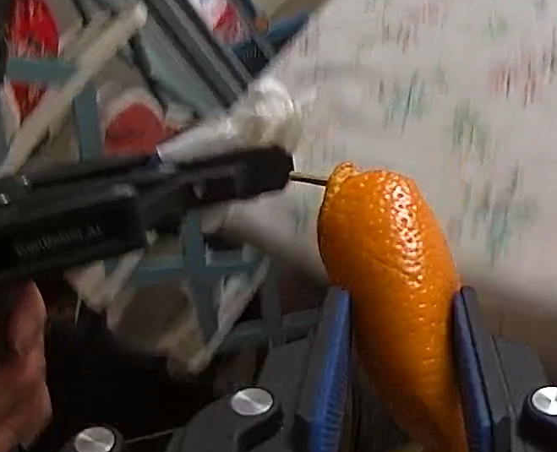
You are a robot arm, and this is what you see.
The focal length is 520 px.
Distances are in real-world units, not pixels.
**dist the spot at (325, 111) to the spot at (102, 35)?**
29.8 centimetres

**dist the spot at (351, 68) to the spot at (44, 204)?**
24.3 centimetres

**dist the spot at (271, 34) to the spot at (259, 429)?**
93.5 centimetres

**What depth would a depth sensor at the camera report for the spot at (44, 204)?**
13.6 centimetres

**Quick one: the spot at (271, 34) or the spot at (325, 111), which is farther out from the camera?**
The spot at (271, 34)

**From where this photo was taken, how far away is the spot at (102, 35)?**
48.3 centimetres

**whats closer to the camera the spot at (351, 68) or the spot at (18, 146)**
The spot at (351, 68)

**What's the distance to the spot at (259, 429) from the camera position?**
7.6 centimetres

